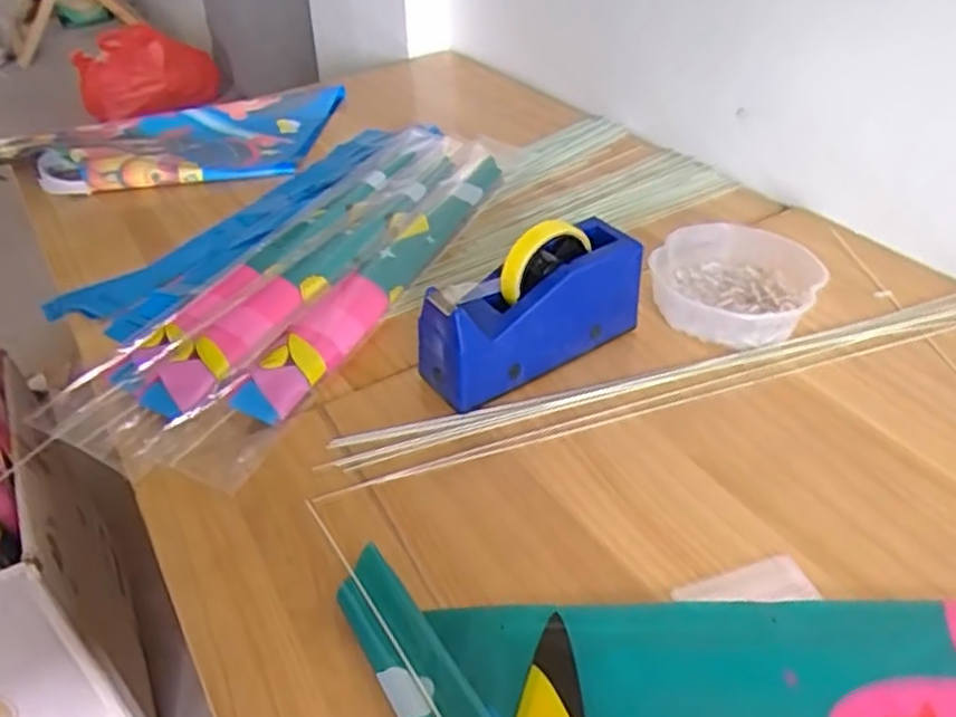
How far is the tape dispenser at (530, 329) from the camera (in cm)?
62.9
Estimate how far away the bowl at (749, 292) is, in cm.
72.0
